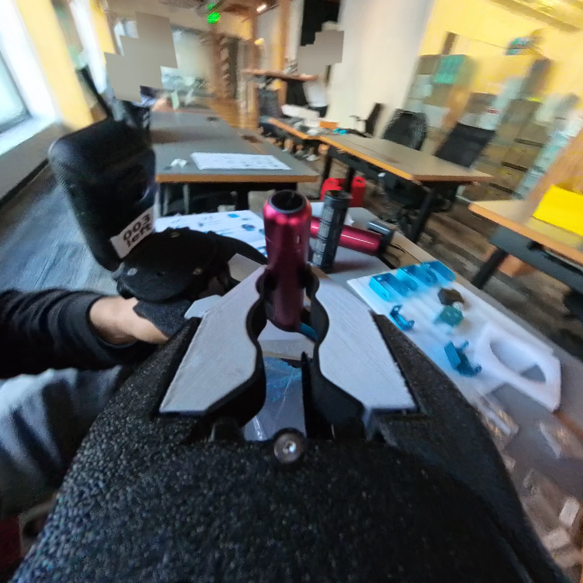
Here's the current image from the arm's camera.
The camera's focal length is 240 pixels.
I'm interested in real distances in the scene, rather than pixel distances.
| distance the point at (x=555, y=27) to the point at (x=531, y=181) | 161 centimetres. |
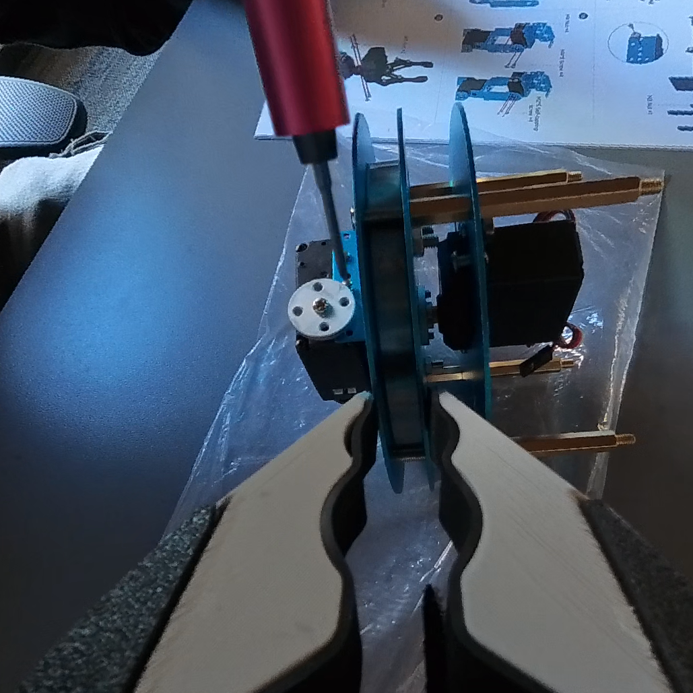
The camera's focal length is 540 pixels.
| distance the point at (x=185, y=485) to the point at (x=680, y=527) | 20 centimetres. |
